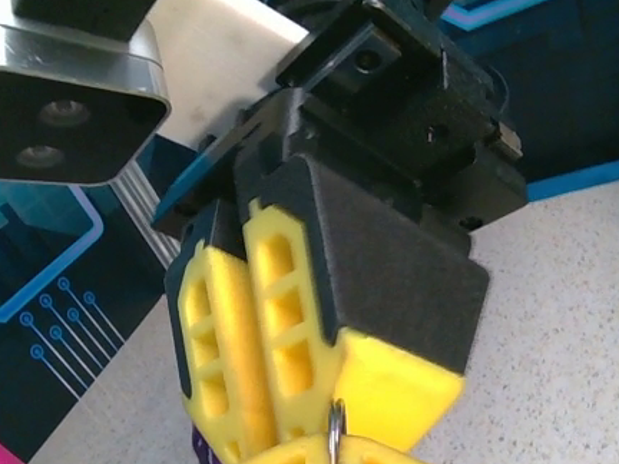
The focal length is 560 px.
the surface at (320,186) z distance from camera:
11.1 centimetres
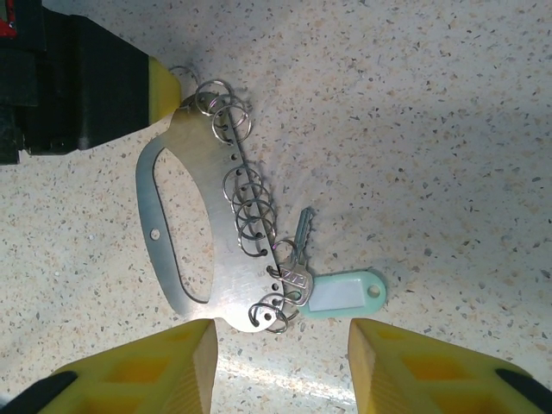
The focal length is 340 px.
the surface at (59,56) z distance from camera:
14.7 centimetres
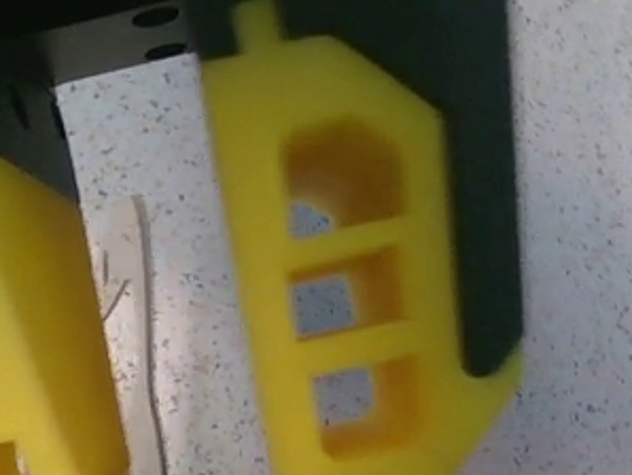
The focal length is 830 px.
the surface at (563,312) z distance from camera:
42.0 centimetres
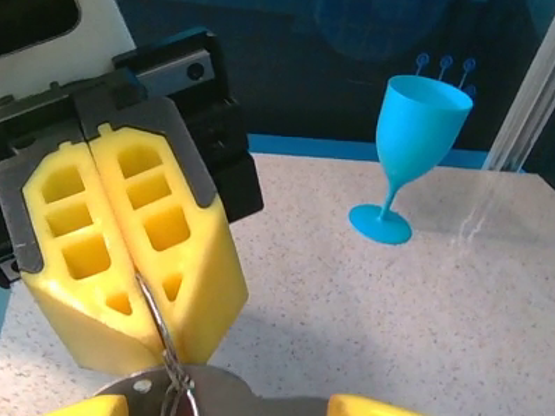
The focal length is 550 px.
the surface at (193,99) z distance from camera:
18.1 centimetres
